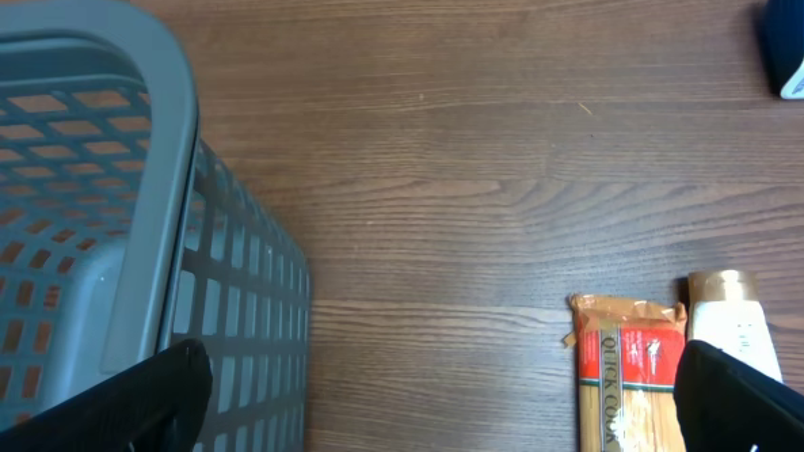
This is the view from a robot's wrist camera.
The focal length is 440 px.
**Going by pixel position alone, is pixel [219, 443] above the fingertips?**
No.

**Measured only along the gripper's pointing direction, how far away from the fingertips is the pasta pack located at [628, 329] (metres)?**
0.209 metres.

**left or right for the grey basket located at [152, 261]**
Left.

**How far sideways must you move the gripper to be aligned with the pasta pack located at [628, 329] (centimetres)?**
15.7 centimetres right.

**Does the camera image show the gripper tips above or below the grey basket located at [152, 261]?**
Below.

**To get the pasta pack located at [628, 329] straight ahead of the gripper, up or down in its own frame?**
Down.

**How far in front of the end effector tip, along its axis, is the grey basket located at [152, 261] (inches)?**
2.2 inches.

